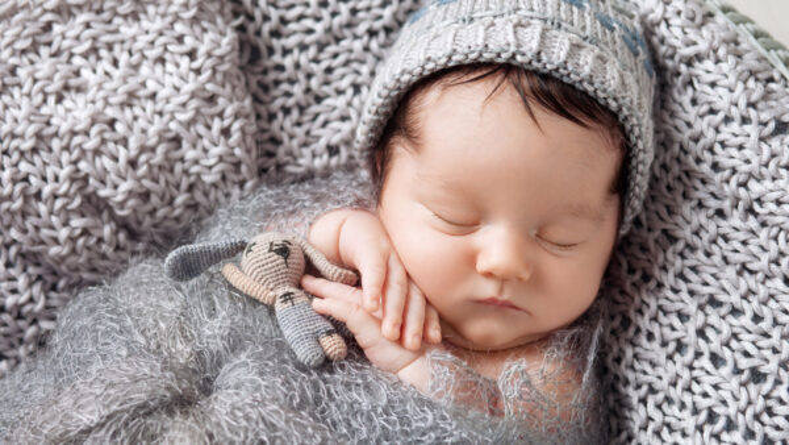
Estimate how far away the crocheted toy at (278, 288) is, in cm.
51.0
